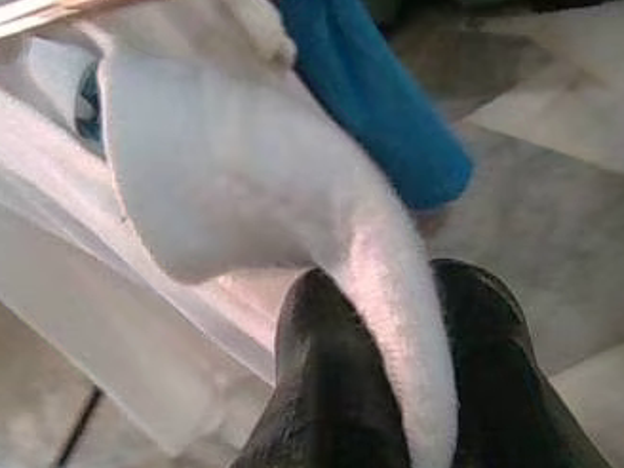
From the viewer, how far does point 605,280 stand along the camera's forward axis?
85.5 cm

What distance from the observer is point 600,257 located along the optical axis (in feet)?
2.859

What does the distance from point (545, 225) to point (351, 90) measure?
0.312m

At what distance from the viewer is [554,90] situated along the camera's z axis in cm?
105.6

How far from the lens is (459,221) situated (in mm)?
998

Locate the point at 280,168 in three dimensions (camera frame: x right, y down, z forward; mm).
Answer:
(-3, -7, 82)

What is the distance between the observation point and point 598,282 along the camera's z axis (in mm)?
858

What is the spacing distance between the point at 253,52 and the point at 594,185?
1.555ft

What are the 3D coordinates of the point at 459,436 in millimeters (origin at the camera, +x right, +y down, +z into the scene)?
(12, 17, 63)

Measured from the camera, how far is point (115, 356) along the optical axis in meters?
0.790

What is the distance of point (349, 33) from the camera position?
0.765 meters

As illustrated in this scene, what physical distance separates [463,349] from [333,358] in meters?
0.012

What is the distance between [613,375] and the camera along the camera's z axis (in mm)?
802

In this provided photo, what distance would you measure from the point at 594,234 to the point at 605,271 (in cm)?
5.2

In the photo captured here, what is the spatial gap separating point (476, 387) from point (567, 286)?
85.6 cm

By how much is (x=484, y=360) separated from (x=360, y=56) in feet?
2.439

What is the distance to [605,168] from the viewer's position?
0.934m

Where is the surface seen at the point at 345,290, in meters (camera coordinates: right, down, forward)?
(0.003, 0.005, 0.074)
